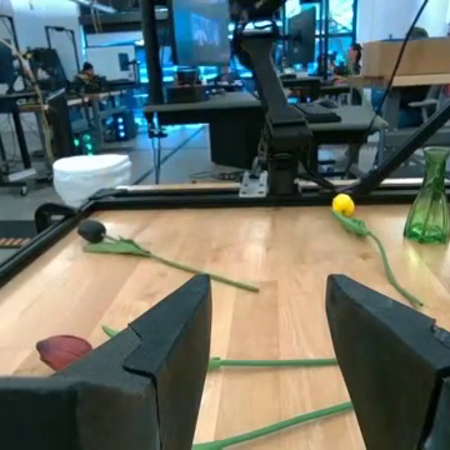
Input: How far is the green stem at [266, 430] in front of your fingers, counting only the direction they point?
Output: Roughly 0.127 m.
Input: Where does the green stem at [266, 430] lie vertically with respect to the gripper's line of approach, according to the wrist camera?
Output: 0.180 m down.
